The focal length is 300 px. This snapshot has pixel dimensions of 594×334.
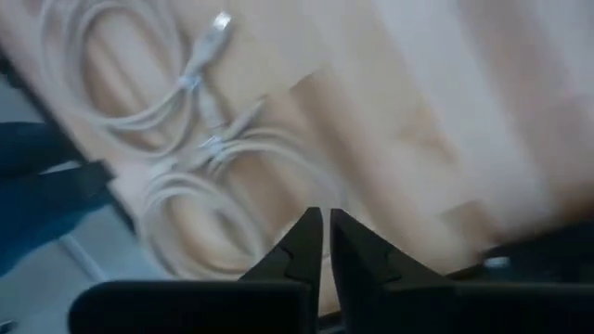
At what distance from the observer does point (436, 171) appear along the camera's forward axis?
24.6 cm

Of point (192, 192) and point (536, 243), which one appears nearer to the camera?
point (536, 243)

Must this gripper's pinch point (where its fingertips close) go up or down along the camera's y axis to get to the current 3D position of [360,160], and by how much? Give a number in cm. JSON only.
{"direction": "up", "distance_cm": 2.6}

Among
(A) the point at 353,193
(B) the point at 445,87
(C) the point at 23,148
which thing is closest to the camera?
(B) the point at 445,87

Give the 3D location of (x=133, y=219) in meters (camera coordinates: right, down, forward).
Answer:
(-0.189, 0.057, 0.343)

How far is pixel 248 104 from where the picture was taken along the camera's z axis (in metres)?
0.265

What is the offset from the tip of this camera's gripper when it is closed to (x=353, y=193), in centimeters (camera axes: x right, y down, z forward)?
(3.8, 0.3, 16.0)

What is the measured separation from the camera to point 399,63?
0.742 feet

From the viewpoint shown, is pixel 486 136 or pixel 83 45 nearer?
pixel 486 136

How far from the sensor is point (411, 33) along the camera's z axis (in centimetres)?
21.8

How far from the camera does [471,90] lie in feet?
0.724

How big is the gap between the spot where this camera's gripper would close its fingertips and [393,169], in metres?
0.161

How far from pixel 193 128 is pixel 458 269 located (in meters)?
0.275

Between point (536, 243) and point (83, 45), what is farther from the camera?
point (83, 45)

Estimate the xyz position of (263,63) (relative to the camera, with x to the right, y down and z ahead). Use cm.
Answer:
(-2.9, -8.8, 25.0)

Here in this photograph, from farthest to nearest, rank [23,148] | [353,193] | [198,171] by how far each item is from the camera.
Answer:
[23,148] → [198,171] → [353,193]

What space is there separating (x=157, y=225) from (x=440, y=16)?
0.334 m

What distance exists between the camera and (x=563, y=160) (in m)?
0.222

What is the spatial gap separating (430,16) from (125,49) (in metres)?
0.260

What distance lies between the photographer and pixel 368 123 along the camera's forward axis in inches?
9.70

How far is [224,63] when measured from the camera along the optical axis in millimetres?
258

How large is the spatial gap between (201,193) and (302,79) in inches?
6.07

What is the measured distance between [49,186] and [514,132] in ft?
1.548

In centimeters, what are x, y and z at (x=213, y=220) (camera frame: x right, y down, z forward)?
(-9.0, 5.3, 31.6)

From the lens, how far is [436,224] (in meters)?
0.261

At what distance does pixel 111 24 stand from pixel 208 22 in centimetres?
9.6

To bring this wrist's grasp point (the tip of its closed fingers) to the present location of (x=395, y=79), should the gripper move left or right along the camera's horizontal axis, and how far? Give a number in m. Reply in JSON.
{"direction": "right", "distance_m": 0.064}
